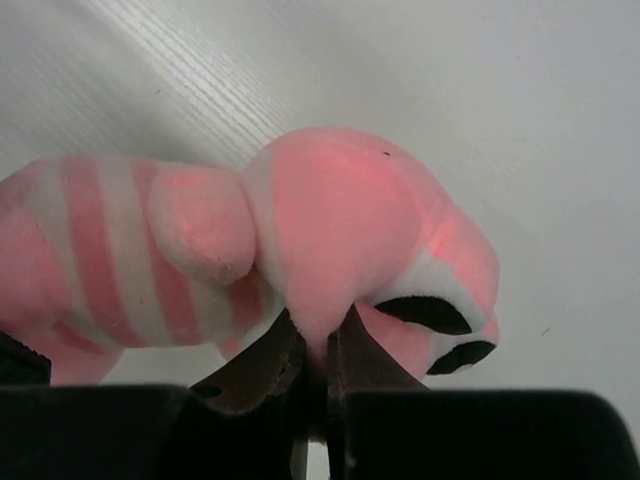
Operator: How far away does the spot at (498, 367) sit from the point where this was shot in cm? Tell me briefly.
Robot: Roughly 28.2cm from the viewpoint.
Operator: I'd like the distance from the camera to the spot at (136, 144). Give it in cm. Tell me briefly.
Robot: 27.4cm, roughly.
Operator: Could you estimate how far the spot at (71, 16) is from the camera in cm? Tell me briefly.
Robot: Maybe 27.1cm.
Operator: Looking at this photo, what's the depth of the spot at (216, 331) in cm? Tell me briefly.
Robot: 14.1cm.
Operator: Please report the distance between the lens and the spot at (563, 121). Give it in cm. Tell me briefly.
Robot: Somewhere near 28.1cm.
Operator: distance camera the spot at (193, 270)
Give it in cm. Tell me briefly.
Robot: About 12.0cm.
